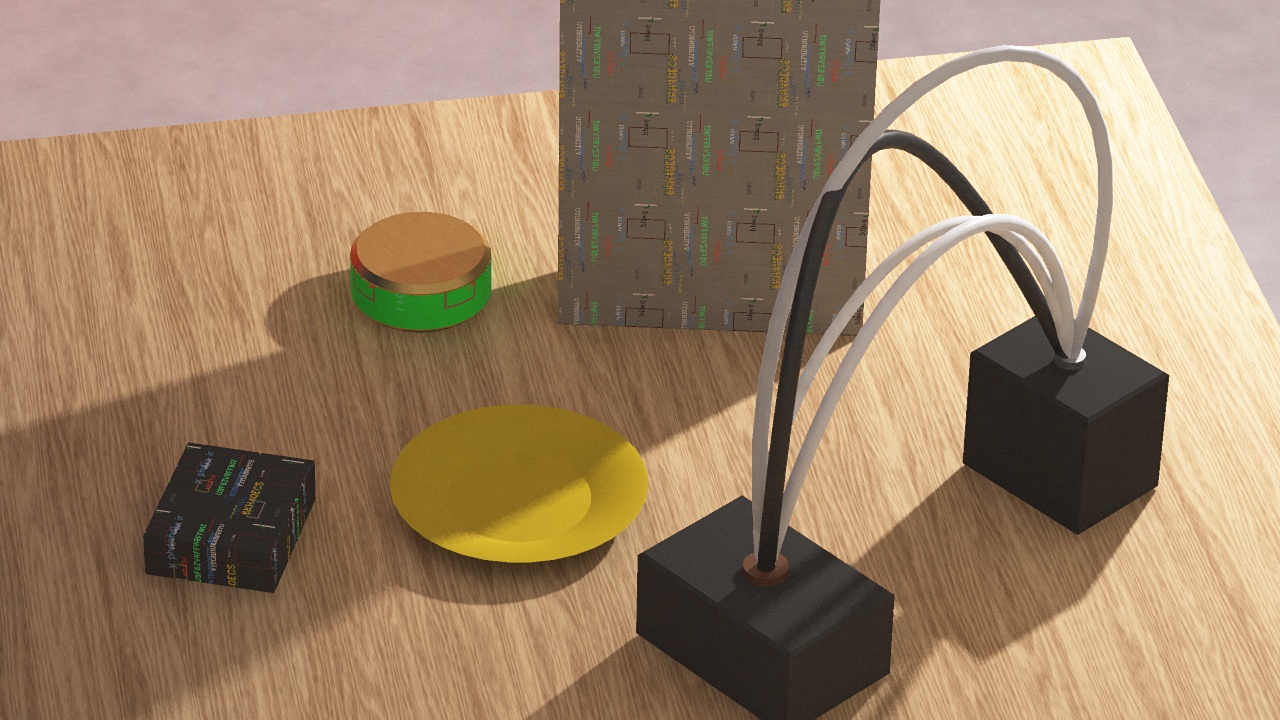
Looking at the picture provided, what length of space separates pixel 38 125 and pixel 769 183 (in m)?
1.731

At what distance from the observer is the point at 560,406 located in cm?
275.9

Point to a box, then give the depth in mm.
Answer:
(230, 517), 2622 mm

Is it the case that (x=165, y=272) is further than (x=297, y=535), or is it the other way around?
(x=165, y=272)

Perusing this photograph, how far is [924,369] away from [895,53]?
172.2 cm

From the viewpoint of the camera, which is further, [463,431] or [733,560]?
[463,431]

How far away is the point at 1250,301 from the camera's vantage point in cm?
285.6

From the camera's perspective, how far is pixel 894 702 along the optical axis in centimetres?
254.7

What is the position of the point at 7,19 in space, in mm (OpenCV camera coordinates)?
(-607, -327, 4511)

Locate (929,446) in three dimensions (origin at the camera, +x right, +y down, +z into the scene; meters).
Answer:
(0.168, 0.050, 2.733)

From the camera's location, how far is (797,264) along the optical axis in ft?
7.973

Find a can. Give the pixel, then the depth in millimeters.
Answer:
[420, 271], 2806 millimeters

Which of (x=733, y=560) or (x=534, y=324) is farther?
(x=534, y=324)

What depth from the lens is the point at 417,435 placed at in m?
2.709

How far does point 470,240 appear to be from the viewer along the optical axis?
111.55 inches

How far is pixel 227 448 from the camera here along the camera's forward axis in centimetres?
267.3

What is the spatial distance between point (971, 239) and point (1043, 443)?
27.9 cm

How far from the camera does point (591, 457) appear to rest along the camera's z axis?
2.704 metres

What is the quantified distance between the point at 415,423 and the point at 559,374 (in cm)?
9.7
